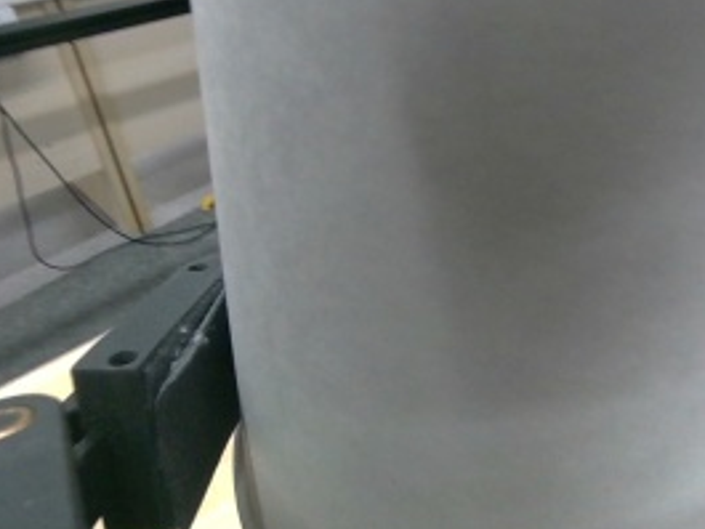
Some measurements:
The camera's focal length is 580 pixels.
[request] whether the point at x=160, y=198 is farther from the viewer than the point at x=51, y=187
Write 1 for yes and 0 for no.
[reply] 1
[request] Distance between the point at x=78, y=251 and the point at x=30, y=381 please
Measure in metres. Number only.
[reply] 1.22
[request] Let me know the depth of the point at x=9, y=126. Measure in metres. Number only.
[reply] 1.37
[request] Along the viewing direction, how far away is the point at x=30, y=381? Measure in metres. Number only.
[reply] 0.55
